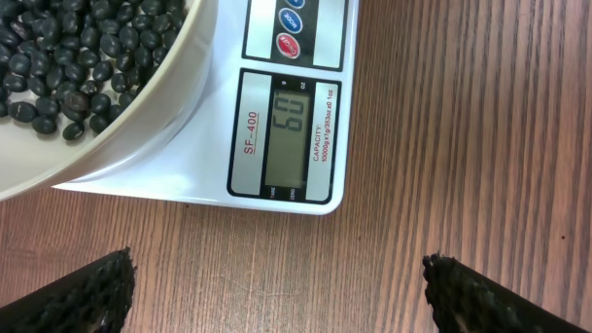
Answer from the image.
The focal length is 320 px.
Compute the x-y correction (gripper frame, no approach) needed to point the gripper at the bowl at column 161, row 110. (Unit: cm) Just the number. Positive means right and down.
(-3.9, -4.2)

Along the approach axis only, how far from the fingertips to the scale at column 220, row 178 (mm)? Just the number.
71

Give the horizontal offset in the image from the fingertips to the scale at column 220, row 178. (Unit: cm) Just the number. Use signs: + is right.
-3.4

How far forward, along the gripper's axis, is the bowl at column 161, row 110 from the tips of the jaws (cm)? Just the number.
2.6

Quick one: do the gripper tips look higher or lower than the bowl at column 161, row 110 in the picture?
lower

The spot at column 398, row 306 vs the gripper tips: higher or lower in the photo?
lower

